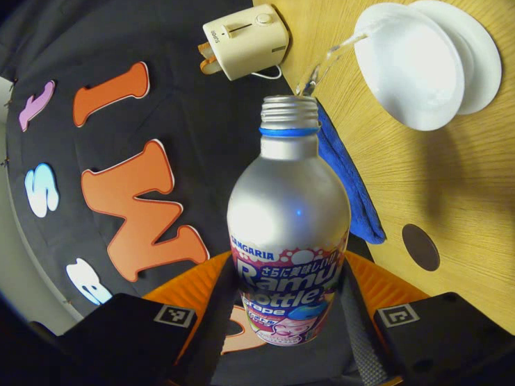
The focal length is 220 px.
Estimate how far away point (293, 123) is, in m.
0.089
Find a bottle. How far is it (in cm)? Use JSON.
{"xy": [287, 207], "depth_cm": 8.5}
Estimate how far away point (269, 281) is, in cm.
9.1
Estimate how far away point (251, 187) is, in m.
0.093
